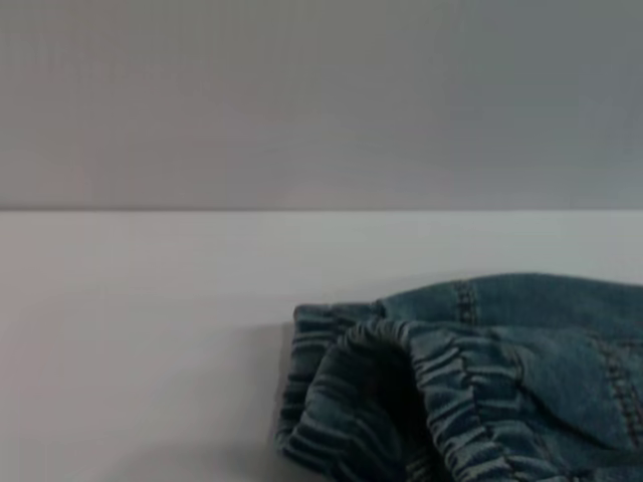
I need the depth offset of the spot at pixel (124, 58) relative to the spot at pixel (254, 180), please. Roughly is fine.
roughly -6 cm

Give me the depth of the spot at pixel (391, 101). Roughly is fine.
roughly 34 cm

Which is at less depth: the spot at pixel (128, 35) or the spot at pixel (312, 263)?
the spot at pixel (128, 35)

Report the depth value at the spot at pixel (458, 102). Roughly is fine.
roughly 34 cm

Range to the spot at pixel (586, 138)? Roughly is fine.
roughly 38 cm

